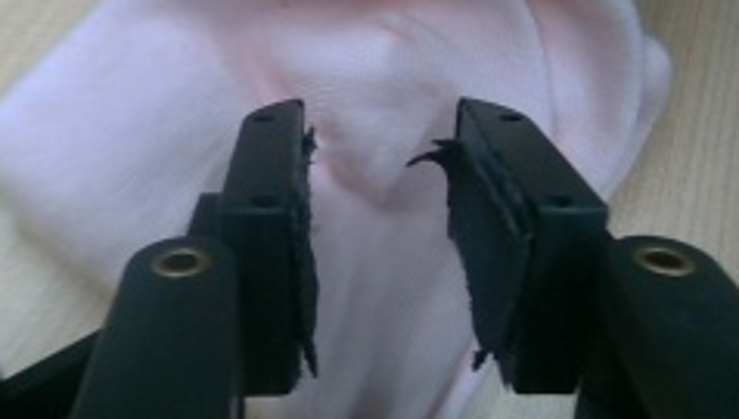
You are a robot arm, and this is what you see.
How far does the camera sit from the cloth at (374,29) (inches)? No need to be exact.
I'd estimate 4 in.
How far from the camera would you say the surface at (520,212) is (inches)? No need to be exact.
Roughly 3 in from the viewpoint.
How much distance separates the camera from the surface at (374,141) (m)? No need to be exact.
It's 0.11 m away.
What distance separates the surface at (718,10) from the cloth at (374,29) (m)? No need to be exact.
0.09 m
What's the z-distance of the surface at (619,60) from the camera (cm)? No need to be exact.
12 cm.
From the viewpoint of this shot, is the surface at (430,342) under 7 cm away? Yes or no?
No
